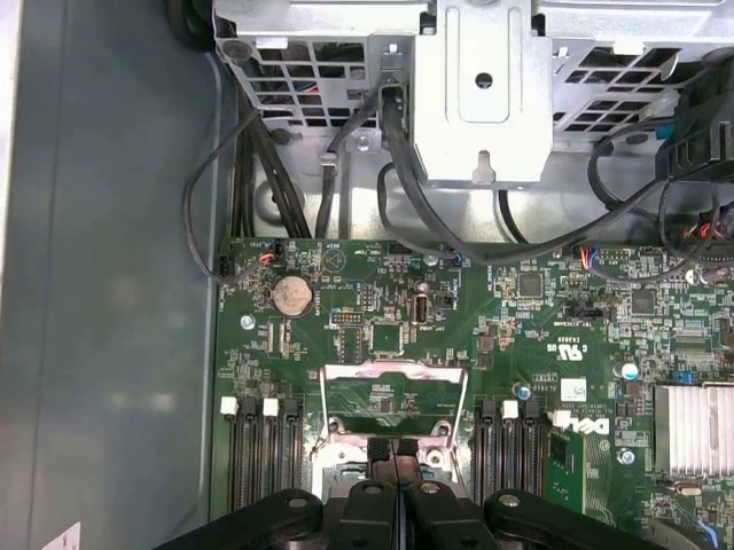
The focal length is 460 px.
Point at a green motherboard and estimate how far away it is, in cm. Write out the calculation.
Location: (523, 371)
Edge pixels: (216, 374), (657, 397)
Span in pixels = √((657 − 216)² + (397 − 374)²) = 442 px
Physical span ≈ 22.7 cm
Distance = focal length × physical span ÷ span in pixels = 460 × 22.7 ÷ 442 = 23.6 cm
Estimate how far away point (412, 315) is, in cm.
23.5
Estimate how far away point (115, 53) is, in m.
0.145
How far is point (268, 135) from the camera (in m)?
0.248
